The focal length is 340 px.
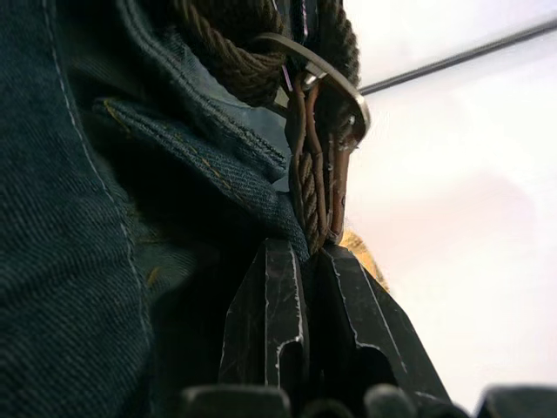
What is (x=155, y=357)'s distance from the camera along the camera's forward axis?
7.3 cm

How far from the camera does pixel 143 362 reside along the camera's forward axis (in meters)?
0.067

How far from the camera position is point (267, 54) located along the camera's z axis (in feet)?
0.295

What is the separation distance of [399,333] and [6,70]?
91 mm

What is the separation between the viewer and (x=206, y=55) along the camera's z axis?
86mm

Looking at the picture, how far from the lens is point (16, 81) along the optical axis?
66 mm

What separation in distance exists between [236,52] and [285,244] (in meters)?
0.050

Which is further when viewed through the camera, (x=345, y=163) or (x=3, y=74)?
(x=345, y=163)

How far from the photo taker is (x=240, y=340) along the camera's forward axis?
6.2cm

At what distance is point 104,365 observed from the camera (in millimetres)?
61

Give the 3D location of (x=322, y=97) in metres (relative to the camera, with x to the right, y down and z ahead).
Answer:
(0.012, -0.030, 0.093)

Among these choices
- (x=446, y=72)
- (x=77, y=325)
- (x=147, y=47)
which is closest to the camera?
(x=77, y=325)

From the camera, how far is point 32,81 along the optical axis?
69 mm

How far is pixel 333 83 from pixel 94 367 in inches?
3.24

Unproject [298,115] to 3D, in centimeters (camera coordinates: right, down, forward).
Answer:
(0.5, -2.5, 9.1)

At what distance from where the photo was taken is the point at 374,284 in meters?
0.076

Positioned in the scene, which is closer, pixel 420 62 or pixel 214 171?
pixel 214 171

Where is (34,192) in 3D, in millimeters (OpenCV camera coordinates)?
(-46, -3, 62)

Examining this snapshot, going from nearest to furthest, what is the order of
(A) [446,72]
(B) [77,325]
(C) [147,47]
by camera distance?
(B) [77,325] < (C) [147,47] < (A) [446,72]

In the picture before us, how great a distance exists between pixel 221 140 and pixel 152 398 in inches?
2.49

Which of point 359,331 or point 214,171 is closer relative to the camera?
point 359,331

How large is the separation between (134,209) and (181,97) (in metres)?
0.032
